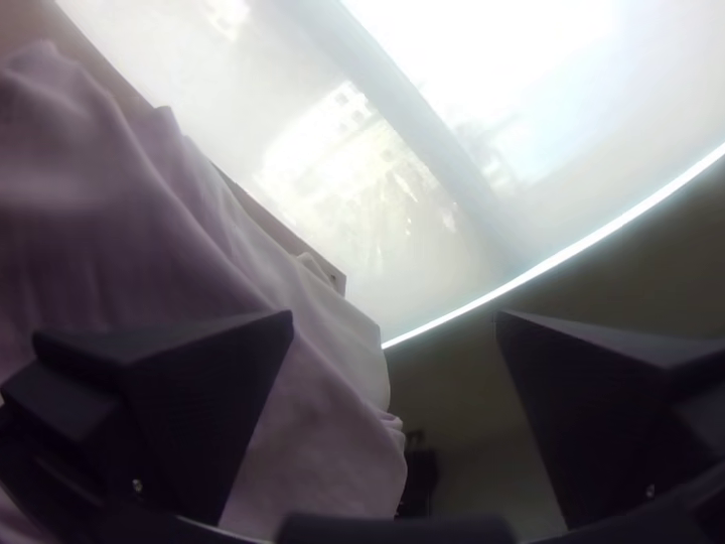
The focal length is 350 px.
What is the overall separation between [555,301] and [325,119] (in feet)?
1.845

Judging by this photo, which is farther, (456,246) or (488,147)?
(456,246)

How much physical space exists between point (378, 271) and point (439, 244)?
131mm

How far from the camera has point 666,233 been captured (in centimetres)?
49.1

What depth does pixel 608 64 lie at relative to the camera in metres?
0.341

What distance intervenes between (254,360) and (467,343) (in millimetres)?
744

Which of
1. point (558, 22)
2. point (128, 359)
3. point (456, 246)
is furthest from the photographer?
point (456, 246)

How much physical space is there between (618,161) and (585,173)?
0.068 m

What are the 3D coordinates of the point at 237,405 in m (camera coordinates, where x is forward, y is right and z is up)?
(0.080, -0.032, -0.035)

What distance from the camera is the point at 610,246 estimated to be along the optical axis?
0.533m

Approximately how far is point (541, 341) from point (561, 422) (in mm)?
22

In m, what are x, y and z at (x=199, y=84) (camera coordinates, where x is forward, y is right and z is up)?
(0.381, -0.229, 0.244)

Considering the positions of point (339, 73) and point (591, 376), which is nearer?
point (591, 376)

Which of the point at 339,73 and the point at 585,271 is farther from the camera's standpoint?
the point at 585,271

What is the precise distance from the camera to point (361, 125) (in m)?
0.490

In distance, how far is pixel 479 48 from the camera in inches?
15.08

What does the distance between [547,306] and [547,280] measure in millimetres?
73

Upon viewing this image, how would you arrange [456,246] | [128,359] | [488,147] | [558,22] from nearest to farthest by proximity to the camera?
[128,359] < [558,22] < [488,147] < [456,246]

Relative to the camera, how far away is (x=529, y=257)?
589 millimetres

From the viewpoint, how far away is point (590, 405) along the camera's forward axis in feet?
0.189

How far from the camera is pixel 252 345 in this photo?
0.285 ft

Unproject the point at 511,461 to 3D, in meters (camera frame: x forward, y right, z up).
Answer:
(1.100, 0.541, -0.752)

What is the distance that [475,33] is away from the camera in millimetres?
369
